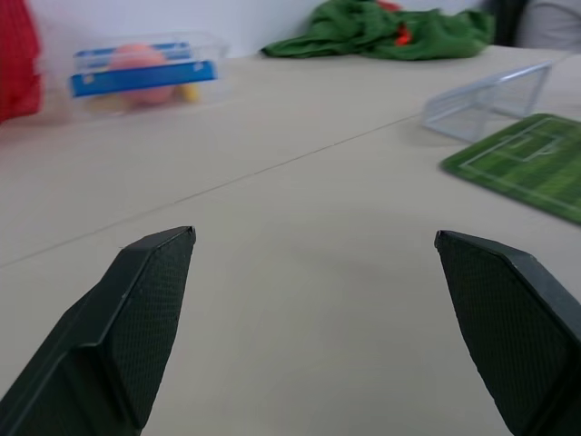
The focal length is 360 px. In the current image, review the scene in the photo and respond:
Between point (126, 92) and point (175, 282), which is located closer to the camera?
point (175, 282)

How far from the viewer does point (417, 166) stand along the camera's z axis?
1.006 feet

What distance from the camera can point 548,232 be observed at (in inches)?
8.96

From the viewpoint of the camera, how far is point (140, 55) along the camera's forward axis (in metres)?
0.40

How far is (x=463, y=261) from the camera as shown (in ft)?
0.29

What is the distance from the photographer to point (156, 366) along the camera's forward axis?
0.239ft

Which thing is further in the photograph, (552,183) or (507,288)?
(552,183)

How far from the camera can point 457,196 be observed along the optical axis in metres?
0.27

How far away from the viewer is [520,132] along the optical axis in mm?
355

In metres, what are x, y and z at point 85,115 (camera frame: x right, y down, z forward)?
(-0.246, -0.125, 0.426)

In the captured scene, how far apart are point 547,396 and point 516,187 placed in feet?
0.83

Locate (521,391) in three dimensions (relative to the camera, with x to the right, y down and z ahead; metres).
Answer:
(0.043, 0.032, 0.065)

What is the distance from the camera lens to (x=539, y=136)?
345 millimetres

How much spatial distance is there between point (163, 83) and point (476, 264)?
418mm

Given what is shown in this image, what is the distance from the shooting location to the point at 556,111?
1.330 ft

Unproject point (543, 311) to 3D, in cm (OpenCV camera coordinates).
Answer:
(4.4, 1.6, 6.2)

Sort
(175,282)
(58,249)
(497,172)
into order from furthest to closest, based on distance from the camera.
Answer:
(497,172), (58,249), (175,282)

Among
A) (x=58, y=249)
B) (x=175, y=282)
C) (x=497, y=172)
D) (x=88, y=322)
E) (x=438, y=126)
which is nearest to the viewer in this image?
(x=88, y=322)

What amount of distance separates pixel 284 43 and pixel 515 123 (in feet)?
1.46

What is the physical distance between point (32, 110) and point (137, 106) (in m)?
0.12

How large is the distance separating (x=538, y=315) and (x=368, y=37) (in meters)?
0.70

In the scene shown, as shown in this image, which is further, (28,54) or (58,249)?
(28,54)
